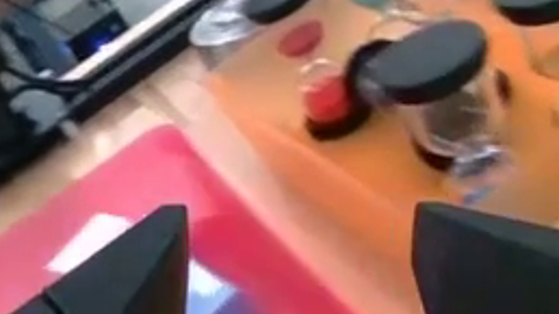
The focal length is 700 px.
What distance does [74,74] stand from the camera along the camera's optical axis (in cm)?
84.2

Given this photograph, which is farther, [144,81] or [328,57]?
[144,81]

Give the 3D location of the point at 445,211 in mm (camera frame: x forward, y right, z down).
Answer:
(97, 22, 7)

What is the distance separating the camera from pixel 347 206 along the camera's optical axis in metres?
0.343

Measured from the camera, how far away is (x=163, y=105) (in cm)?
64.6

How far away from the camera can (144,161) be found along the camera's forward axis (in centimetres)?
43.5

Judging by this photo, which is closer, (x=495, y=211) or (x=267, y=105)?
(x=495, y=211)

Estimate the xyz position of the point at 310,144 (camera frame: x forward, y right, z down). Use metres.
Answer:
(0.465, 0.020, -0.009)

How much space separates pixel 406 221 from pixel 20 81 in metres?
0.559

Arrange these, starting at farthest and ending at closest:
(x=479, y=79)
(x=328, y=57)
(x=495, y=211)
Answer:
1. (x=328, y=57)
2. (x=479, y=79)
3. (x=495, y=211)

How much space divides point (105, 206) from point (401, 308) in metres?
0.201

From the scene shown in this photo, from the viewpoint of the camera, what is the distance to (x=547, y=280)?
0.073m

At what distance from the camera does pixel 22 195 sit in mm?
629

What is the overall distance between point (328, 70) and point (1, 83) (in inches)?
14.97

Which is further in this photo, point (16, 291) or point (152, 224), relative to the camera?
point (16, 291)

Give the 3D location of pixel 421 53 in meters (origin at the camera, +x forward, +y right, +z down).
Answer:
(0.280, 0.056, -0.041)

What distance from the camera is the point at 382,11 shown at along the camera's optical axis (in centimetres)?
44.1

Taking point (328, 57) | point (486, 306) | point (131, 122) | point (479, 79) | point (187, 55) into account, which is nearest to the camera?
point (486, 306)

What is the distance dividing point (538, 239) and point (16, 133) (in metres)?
0.664

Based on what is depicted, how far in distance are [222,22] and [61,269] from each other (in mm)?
317

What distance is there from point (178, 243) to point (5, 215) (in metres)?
0.566

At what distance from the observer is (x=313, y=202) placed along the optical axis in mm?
415

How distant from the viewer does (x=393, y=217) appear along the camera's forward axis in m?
0.273
